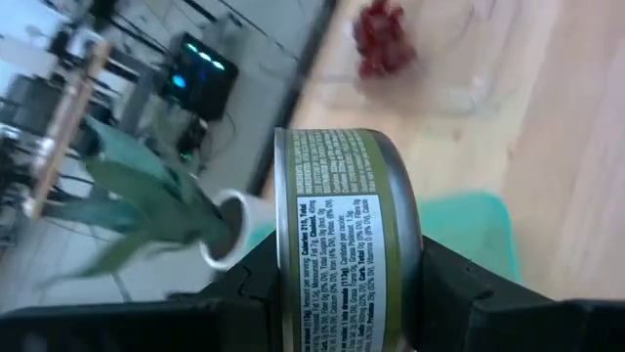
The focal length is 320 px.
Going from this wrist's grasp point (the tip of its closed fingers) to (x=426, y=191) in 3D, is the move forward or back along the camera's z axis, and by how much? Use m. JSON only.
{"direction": "forward", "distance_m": 0.202}

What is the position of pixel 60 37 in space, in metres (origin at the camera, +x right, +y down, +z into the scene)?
(-1.746, -0.967, 2.142)

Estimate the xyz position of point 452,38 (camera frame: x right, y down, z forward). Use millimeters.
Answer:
(152, -154, 345)

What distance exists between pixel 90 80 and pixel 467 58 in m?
2.41

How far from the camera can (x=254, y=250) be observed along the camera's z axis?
0.08 m

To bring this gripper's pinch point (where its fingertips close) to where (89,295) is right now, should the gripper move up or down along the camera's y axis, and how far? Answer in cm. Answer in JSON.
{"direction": "down", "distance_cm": 103.3}

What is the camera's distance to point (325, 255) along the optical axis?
0.07 metres

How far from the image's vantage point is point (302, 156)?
88 mm

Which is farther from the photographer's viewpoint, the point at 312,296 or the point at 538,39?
the point at 538,39

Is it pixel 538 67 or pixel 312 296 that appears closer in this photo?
pixel 312 296

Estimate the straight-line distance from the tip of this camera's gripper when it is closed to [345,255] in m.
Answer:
0.04

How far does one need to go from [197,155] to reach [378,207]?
2634mm

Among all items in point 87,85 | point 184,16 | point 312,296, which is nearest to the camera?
point 312,296

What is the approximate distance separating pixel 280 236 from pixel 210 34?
3292 millimetres

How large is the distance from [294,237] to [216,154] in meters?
2.38

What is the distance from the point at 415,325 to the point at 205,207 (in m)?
0.28

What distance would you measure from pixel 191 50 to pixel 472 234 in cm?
246.1

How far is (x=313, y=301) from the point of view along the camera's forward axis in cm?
7.3

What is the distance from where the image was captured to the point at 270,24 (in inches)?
96.30

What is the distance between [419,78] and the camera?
358 mm

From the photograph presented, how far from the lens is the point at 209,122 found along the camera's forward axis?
2525mm

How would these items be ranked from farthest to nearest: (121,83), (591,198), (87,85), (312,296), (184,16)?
(184,16)
(121,83)
(87,85)
(591,198)
(312,296)

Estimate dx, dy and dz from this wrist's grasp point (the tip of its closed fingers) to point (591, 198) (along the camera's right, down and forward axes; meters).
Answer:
(0.192, -0.004, 0.119)

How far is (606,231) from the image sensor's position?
218mm

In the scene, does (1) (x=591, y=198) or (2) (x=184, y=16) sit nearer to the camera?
(1) (x=591, y=198)

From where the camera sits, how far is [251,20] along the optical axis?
2688mm

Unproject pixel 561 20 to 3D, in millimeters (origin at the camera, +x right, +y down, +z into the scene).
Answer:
(220, -142, 279)
